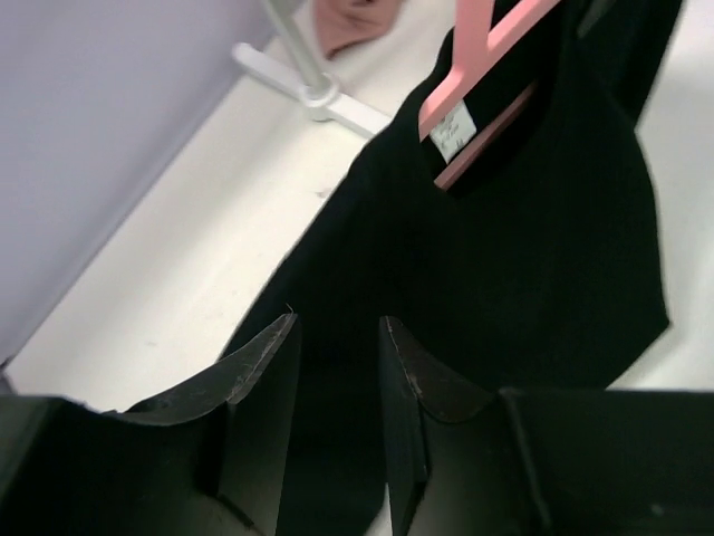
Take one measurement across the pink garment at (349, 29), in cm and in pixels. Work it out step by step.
True span ≈ 10.2 cm
Edges: (316, 29), (388, 29)
Span in the image = 388 - 316 = 72 px
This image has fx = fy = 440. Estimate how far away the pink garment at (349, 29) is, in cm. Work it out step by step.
Distance from the camera = focal length * true span / span in the image = 440 * 10.2 / 72 = 62.3 cm
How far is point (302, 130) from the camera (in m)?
0.585
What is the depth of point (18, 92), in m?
0.496
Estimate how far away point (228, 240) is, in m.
0.571
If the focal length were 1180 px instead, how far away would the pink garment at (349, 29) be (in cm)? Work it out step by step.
Distance from the camera = focal length * true span / span in the image = 1180 * 10.2 / 72 = 167.2 cm
